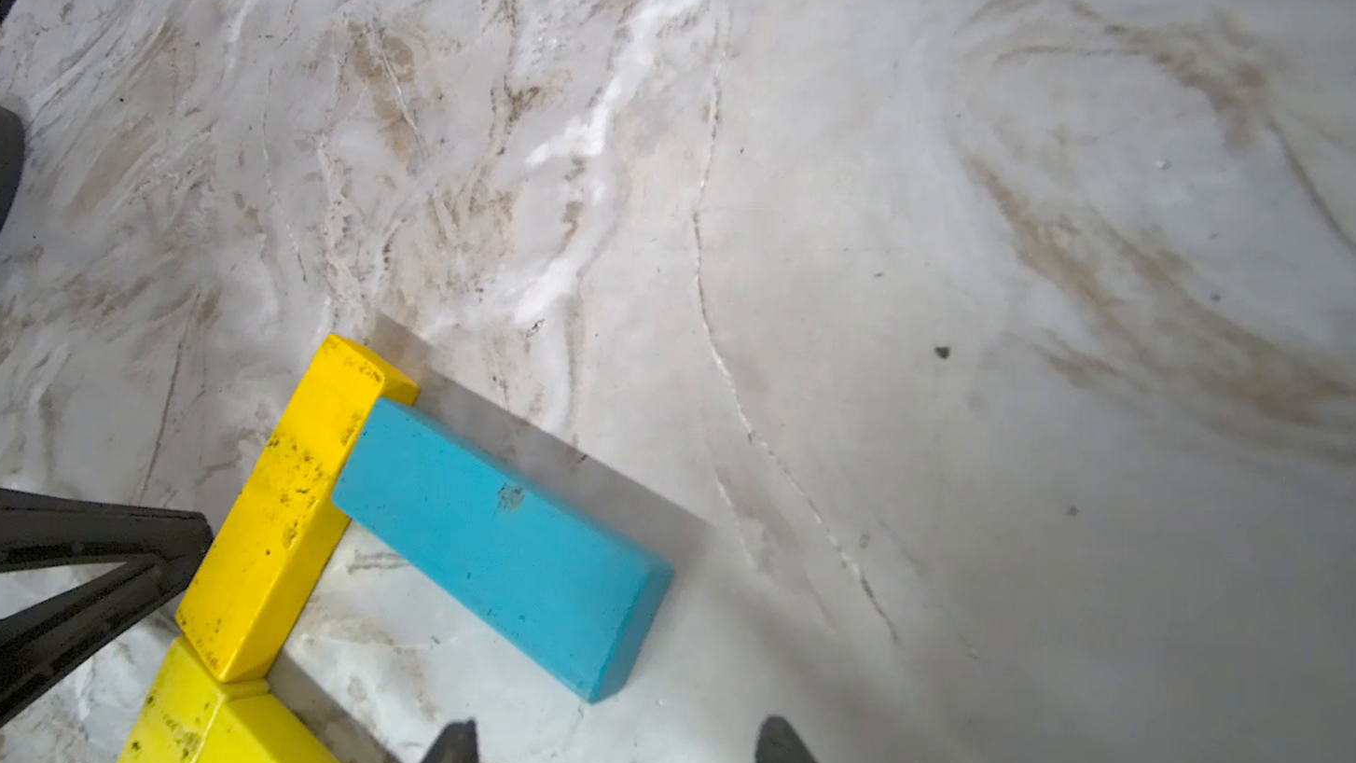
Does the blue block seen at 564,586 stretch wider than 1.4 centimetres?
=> yep
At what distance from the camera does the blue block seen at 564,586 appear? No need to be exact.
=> ~5 inches
